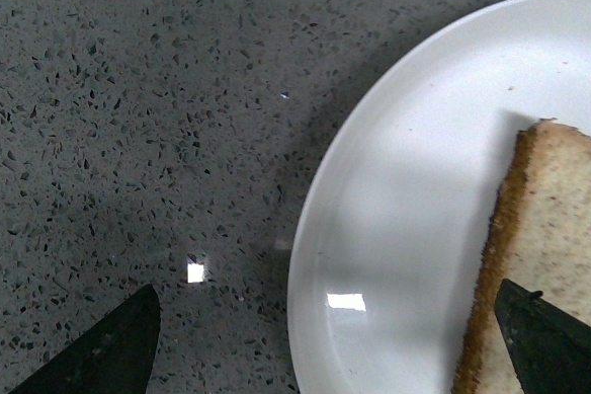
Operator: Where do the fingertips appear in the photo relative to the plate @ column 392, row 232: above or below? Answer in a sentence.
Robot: In the photo, the fingertips are below the plate @ column 392, row 232.
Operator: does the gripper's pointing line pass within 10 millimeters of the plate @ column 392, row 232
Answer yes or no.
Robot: no
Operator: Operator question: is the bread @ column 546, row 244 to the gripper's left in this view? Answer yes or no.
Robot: no
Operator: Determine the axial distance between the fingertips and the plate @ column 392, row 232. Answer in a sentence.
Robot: The approach-axis offset between the TCP and the plate @ column 392, row 232 is 34 millimeters.
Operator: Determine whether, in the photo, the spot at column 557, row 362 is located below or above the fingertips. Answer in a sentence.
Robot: The spot at column 557, row 362 appears below the fingertips in the photo.
